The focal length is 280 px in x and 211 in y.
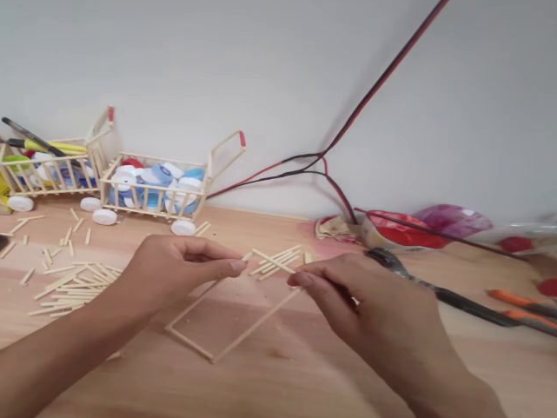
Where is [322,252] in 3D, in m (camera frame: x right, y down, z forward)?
(0.057, 0.082, 0.442)

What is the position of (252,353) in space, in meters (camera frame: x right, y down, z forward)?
(-0.019, 0.180, 0.255)

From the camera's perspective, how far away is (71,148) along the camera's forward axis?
287 mm

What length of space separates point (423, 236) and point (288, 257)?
0.201m

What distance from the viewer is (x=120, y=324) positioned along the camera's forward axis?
0.146 meters

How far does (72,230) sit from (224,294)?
221 millimetres

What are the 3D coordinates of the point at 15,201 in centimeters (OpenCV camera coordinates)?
(-32.7, -2.3, 26.8)

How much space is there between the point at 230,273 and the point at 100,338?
124 millimetres

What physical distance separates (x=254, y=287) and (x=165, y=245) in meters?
0.166

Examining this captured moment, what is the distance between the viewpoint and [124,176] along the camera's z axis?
1.028 ft

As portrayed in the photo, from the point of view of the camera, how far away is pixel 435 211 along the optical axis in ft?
1.735

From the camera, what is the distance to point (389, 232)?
1.729 feet

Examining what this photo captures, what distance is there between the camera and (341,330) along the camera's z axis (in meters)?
0.230

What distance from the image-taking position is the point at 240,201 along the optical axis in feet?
1.497

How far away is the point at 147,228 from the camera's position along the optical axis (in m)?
0.346

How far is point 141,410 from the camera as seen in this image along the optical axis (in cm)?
16.9
